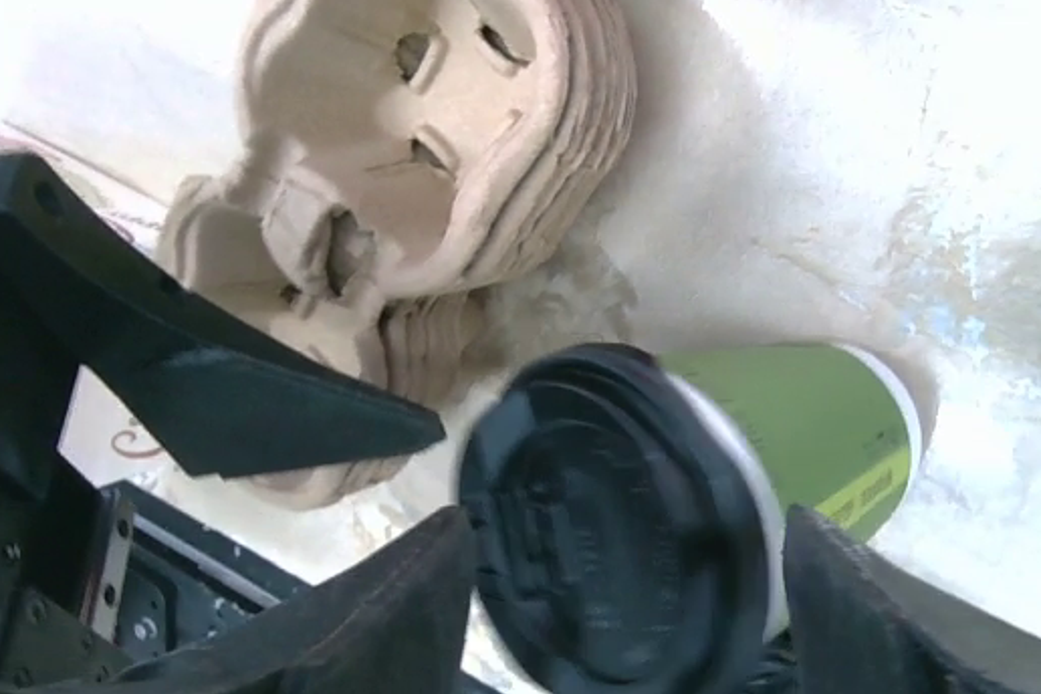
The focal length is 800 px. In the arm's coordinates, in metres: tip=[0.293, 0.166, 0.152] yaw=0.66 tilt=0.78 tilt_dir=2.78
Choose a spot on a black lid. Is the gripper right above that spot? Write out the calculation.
Black lid: at (624, 577)
Where the gripper would land: (651, 506)
Error right in the image ≈ -0.008 m
Error up in the image ≈ -0.018 m
Image right, in the arm's axes = (cos(yaw), sin(yaw)) = (cos(0.66), sin(0.66)) = (0.790, 0.613)
Image up, in the arm's axes = (-sin(yaw), cos(yaw)) = (-0.613, 0.790)
Move = error right × image right + error up × image up = -0.008 × (0.790, 0.613) + (-0.018) × (-0.613, 0.790) = (0.005, -0.019) m
New position = tip + move = (0.293, 0.166) + (0.005, -0.019) = (0.298, 0.147) m
Length of the move = √(0.005² + (-0.019)²) = 0.01965 m
Lined up (within 0.02 m)? 0.01965 < 0.02, so yes
